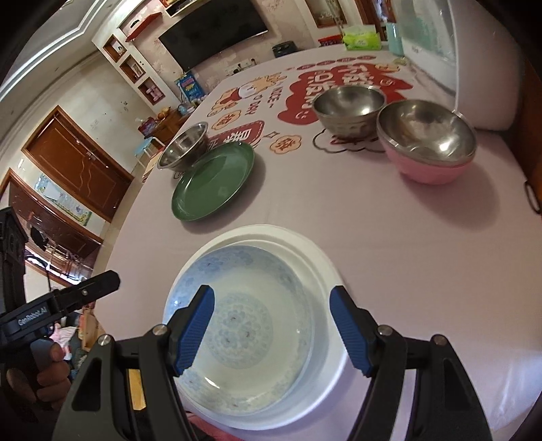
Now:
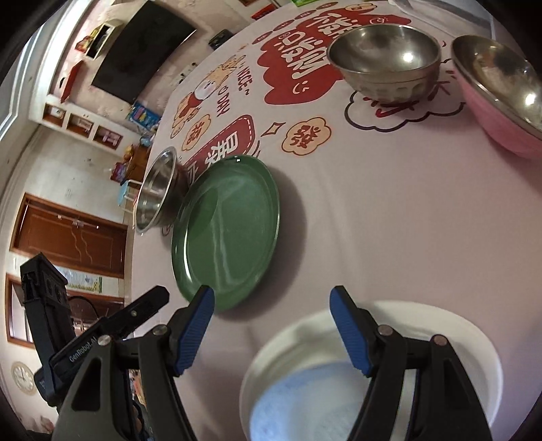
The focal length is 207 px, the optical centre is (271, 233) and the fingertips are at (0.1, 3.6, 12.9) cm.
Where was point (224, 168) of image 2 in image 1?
[231, 147]
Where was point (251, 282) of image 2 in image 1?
[210, 212]
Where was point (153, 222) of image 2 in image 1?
[171, 165]
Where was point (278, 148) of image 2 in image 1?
[267, 146]
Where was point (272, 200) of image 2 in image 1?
[247, 171]
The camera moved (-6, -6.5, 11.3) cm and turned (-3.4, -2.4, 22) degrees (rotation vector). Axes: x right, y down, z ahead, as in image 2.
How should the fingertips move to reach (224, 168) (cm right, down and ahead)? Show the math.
Same point in image 1: (231, 147)
Lens distortion: too large to triangulate
Depth: about 23.7 cm
Right of the camera: about -5.7 cm
Down from the camera: about -7.8 cm
From the fingertips = (right, down, depth) - fingertips = (-5.7, -7.8, 23.7) - (0.1, 3.6, 12.9) = (-5.8, -11.4, 10.8) cm
Between the fingers? no
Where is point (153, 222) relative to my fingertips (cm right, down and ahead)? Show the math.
Same point in image 1: (171, 165)
Lens distortion: too large to triangulate
Depth: about 25.8 cm
Right of the camera: about -16.8 cm
Down from the camera: about -1.6 cm
From the fingertips = (right, down, depth) - fingertips = (-16.8, -1.6, 25.8) - (0.1, 3.6, 12.9) = (-16.9, -5.2, 12.9) cm
Between the fingers? no
